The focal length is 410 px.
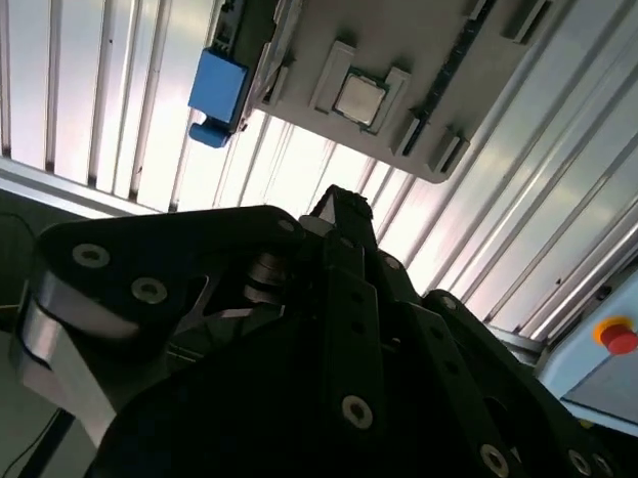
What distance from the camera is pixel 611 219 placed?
385 millimetres

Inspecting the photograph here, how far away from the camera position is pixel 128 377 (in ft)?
0.224

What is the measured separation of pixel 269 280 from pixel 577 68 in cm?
33.5

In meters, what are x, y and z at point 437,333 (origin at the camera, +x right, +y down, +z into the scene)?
(0.028, 0.022, 0.096)

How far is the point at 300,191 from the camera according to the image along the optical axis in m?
0.386

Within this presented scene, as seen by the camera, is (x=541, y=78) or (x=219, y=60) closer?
(x=219, y=60)

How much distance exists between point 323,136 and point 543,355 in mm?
358

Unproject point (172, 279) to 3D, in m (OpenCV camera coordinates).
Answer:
(-0.028, 0.008, 0.077)

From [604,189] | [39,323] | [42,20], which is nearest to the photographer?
[39,323]

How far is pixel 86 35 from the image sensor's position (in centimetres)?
32.1

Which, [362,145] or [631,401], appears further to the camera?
[631,401]

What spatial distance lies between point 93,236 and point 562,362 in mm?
494

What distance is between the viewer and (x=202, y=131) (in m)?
0.189

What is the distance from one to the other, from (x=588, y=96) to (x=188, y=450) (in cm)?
39.0

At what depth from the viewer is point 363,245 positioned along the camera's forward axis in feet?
0.430

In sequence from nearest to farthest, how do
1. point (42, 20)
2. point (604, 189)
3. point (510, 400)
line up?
point (510, 400)
point (42, 20)
point (604, 189)

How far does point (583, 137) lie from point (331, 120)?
0.217 metres

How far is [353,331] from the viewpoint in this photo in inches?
3.24

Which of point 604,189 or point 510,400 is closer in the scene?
point 510,400

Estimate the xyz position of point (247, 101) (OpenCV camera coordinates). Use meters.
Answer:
(-0.034, -0.065, 0.191)

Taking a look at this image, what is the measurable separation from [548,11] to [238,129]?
23.3 cm

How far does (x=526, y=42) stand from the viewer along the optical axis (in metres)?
0.285

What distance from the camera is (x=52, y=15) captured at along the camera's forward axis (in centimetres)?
31.5
